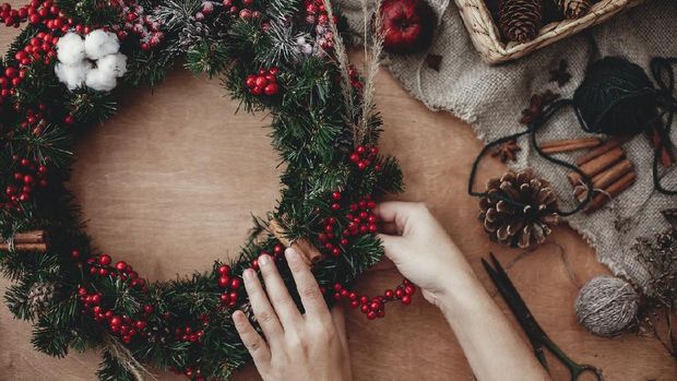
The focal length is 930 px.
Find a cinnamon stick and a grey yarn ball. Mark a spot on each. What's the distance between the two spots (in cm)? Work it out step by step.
Cinnamon stick: at (569, 145), depth ~ 93.9 cm
Grey yarn ball: at (606, 306), depth ~ 90.2 cm
Difference across the image ~ 16.0 cm
Depth difference = 93.9 - 90.2 = 3.7 cm
Distance = sqrt(difference across the image**2 + depth difference**2) = sqrt(16.0**2 + 3.7**2) = 16.4 cm
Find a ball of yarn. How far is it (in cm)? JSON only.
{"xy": [616, 97], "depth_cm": 89.4}
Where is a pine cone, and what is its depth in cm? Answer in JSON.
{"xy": [515, 215], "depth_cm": 91.4}
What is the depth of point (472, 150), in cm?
94.7
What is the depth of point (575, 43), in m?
0.943
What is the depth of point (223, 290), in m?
0.892
